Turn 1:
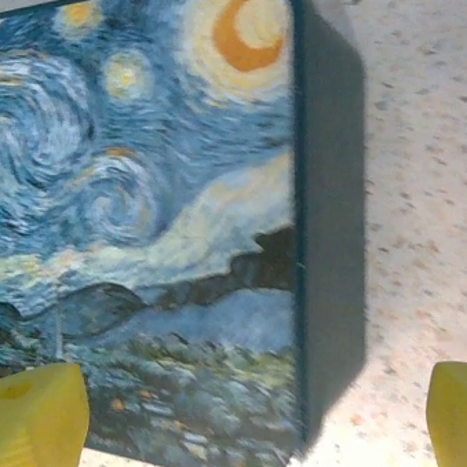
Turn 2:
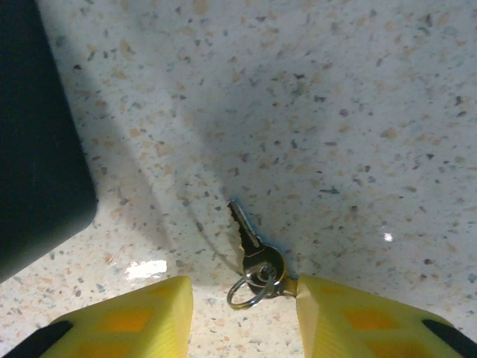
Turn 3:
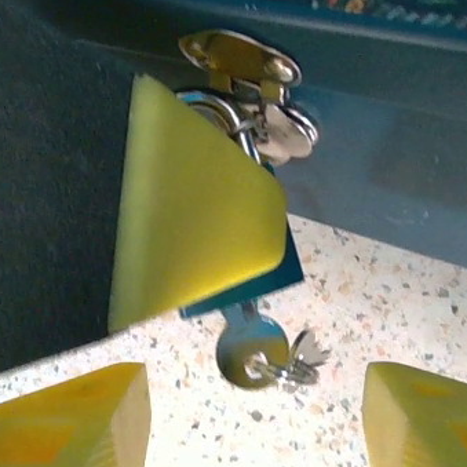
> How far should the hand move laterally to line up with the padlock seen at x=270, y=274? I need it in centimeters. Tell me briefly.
Should be 0.3 centimetres right.
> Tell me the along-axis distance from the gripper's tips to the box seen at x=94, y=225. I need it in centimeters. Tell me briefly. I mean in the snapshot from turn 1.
Roughly 6.2 centimetres ahead of the tips.
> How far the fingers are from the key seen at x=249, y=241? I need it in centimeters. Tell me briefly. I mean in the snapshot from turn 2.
1.6 centimetres, roughly.
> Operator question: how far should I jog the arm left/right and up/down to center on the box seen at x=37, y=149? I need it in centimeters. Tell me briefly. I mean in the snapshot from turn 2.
That's 5.3 centimetres left and 4.7 centimetres up.
